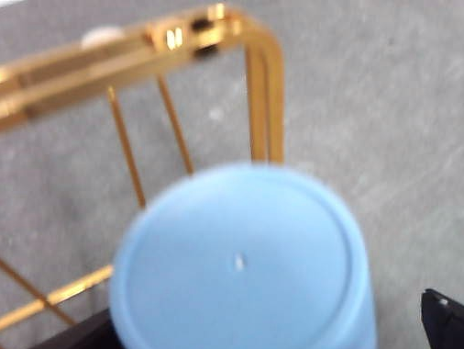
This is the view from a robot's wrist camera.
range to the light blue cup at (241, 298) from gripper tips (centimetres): 4.0
